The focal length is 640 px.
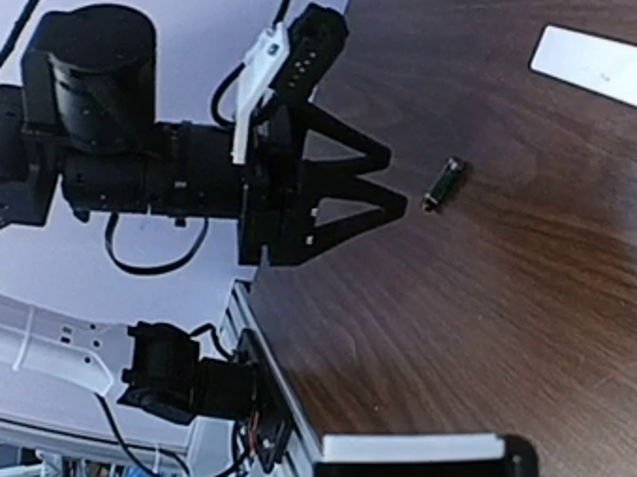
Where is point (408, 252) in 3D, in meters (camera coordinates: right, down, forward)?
(0.064, 0.010, 0.452)

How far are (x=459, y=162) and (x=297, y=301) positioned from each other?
0.277 metres

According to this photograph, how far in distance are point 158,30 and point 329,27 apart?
1.516 feet

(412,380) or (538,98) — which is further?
(412,380)

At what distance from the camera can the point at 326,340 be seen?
21.82 inches

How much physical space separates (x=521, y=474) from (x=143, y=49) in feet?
0.922

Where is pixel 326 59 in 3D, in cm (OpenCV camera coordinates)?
(0.3, -9.4, 32.6)

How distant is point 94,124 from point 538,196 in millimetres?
240

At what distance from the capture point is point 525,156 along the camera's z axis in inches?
13.80

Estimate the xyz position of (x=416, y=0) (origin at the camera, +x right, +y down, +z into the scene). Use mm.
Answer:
(85, -213, 541)

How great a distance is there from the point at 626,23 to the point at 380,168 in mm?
193

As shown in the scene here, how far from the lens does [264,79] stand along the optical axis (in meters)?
0.330

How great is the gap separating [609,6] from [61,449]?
0.875m

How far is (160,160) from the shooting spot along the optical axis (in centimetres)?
35.3

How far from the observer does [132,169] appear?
0.351 metres

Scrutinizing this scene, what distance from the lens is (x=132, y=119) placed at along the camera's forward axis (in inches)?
12.58

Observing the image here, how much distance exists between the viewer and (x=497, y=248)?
1.178 feet

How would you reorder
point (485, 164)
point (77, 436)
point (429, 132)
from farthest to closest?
point (77, 436) → point (429, 132) → point (485, 164)

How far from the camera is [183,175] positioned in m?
0.358

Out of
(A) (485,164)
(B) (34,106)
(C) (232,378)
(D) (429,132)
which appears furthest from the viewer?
(C) (232,378)

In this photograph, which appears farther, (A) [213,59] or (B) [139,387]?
(A) [213,59]

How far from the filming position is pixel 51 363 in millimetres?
550

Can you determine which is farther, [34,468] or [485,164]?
[34,468]
